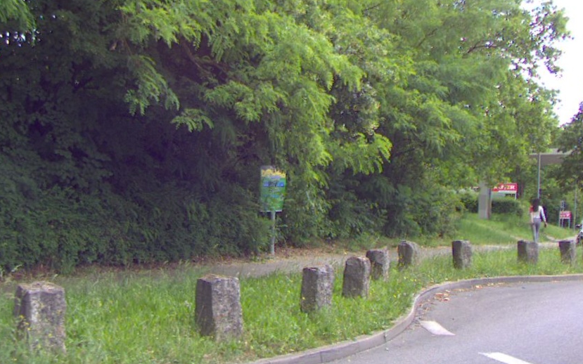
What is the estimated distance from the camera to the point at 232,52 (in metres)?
9.93

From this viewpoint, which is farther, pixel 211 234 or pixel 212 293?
pixel 211 234

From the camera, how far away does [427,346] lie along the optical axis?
25.6 feet

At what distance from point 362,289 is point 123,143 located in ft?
17.0

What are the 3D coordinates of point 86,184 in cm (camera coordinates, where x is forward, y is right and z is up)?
(1114, -338, -3)

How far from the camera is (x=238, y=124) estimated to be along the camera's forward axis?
12.7 meters

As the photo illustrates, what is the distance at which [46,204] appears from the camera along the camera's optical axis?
33.2ft

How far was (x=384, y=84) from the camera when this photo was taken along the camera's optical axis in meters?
19.3

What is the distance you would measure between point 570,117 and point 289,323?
24.3 m

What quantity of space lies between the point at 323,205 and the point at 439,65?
5.34 metres

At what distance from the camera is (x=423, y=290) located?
12.6m

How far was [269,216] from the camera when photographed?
15.8 m

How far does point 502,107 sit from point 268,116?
20811 mm

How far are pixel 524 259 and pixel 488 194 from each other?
38564mm

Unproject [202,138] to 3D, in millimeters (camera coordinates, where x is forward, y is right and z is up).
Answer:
(13671, -1772, 842)

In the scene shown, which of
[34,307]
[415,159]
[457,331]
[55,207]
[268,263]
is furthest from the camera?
[415,159]

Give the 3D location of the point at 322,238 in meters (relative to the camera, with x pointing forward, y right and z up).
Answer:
(19.29, 0.78, -1.47)

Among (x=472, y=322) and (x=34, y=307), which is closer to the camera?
(x=34, y=307)

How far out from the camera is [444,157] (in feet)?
82.5

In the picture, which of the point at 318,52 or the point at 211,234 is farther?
the point at 211,234

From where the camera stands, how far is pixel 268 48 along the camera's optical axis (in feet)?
29.8

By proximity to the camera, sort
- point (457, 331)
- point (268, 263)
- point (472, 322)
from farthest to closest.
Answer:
point (268, 263) > point (472, 322) > point (457, 331)

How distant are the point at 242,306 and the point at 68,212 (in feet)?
13.2
